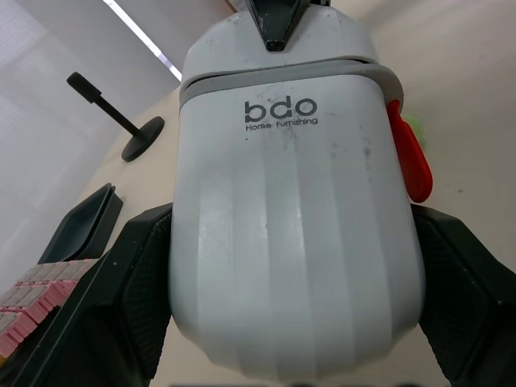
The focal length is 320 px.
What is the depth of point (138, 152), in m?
0.574
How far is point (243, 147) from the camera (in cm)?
7.9
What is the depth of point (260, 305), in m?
0.065
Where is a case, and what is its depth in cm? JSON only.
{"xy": [293, 235], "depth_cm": 6.6}
